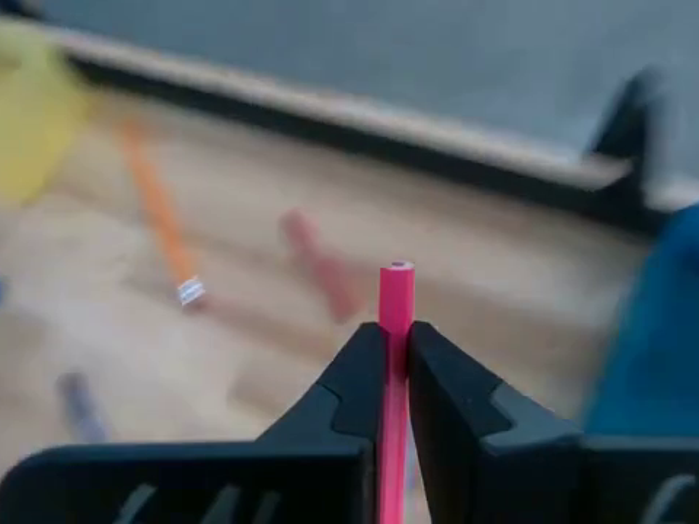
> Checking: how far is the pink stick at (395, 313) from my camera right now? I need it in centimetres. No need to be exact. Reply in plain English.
In camera coordinates, the pink stick at (395, 313) has a depth of 10 cm.
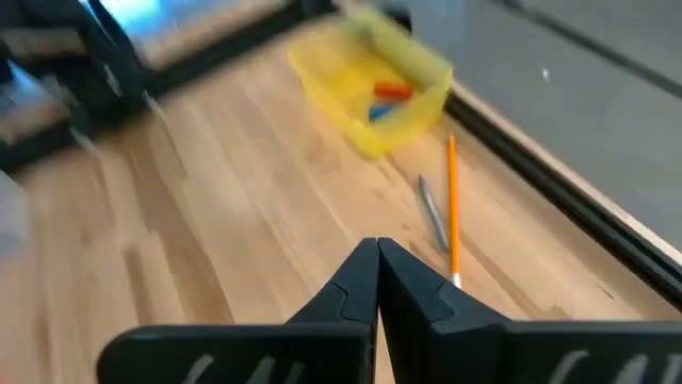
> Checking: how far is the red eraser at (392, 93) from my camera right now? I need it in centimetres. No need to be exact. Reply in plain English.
In camera coordinates, the red eraser at (392, 93) has a depth of 45 cm.
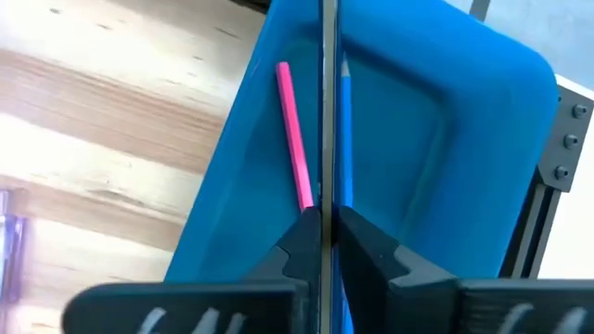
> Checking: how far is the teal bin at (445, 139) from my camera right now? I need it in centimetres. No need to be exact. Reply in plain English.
In camera coordinates, the teal bin at (445, 139) has a depth of 19 cm.
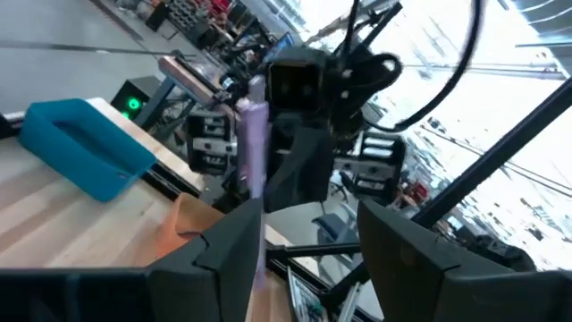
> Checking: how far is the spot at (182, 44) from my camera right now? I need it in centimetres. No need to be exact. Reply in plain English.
In camera coordinates, the spot at (182, 44) has a depth of 539 cm.
